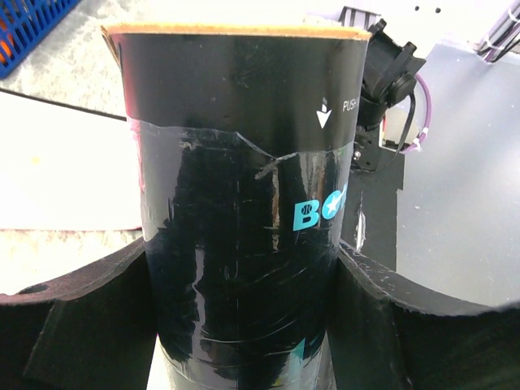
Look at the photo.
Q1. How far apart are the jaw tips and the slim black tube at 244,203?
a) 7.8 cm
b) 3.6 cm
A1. a) 7.8 cm

